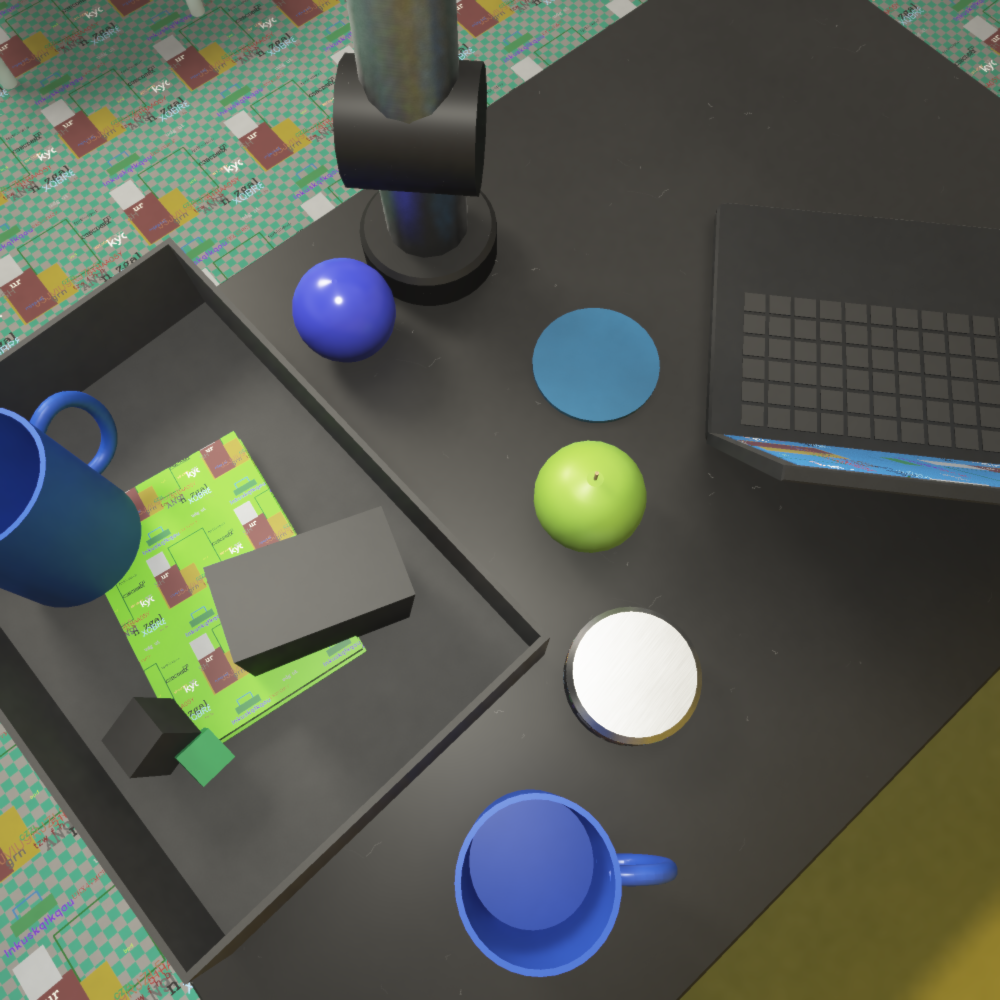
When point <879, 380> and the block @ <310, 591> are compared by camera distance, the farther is point <879, 380>.
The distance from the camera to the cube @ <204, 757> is 47.7 centimetres.
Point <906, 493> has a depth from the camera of 38.6 centimetres.
